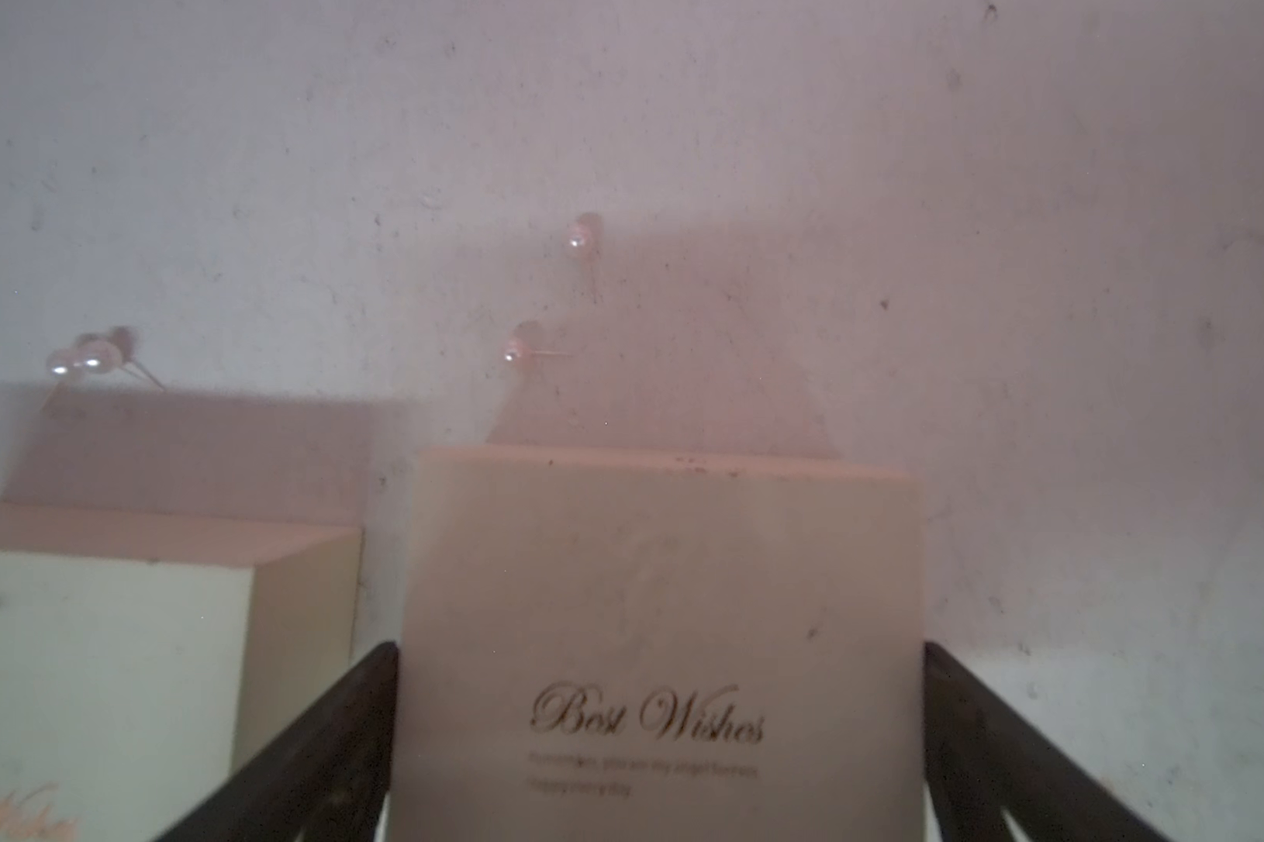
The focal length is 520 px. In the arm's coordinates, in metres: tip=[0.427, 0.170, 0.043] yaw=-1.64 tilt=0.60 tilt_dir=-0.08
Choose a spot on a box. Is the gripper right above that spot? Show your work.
Box: pixel (660, 662)
Spot straight below the gripper: (657, 673)
Offset right in the picture ≈ 0.000 m
Offset up in the picture ≈ 0.006 m
Picture right, in the arm's axes = (cos(yaw), sin(yaw)) = (cos(-1.64), sin(-1.64)) = (-0.069, -0.998)
Picture up, in the arm's axes = (-sin(yaw), cos(yaw)) = (0.998, -0.069)
Move = offset right * picture right + offset up * picture up = 0.000 * (-0.069, -0.998) + 0.006 * (0.998, -0.069) = (0.006, 0.000) m
Target = tip + move = (0.427, 0.170) + (0.006, 0.000) = (0.433, 0.170) m
Distance to move = sqrt(0.006^2 + 0.000^2) = 0.006 m
Lined up (within 0.02 m)? 0.006 < 0.02, so yes
